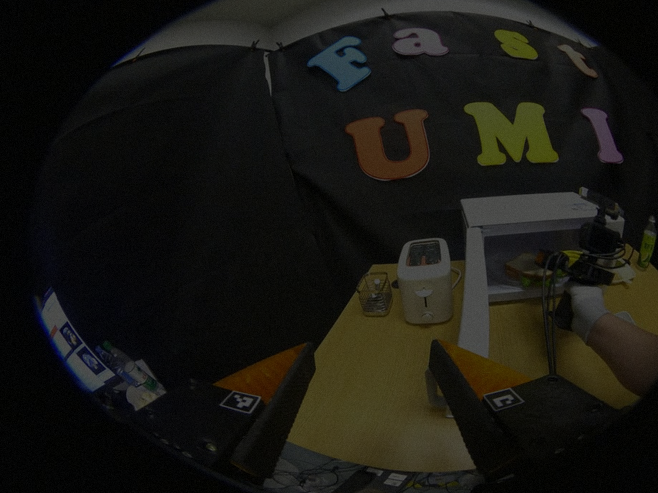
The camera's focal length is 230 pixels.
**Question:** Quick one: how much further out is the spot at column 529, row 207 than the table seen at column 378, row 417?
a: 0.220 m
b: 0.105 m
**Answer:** b

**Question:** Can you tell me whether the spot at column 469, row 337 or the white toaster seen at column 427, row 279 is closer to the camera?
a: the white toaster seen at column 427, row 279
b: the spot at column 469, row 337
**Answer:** b

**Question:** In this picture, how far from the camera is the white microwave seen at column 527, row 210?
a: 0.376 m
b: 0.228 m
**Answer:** a

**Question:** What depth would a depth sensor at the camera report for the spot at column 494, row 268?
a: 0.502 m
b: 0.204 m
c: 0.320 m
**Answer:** a

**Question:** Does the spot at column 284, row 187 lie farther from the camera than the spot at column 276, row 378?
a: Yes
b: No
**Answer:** a

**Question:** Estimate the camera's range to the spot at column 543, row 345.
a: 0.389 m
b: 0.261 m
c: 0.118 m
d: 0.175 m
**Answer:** b

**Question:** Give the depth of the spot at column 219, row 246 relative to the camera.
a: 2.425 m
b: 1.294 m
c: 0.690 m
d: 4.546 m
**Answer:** c

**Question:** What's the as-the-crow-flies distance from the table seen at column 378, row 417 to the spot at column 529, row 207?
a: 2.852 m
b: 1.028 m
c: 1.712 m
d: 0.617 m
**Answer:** d

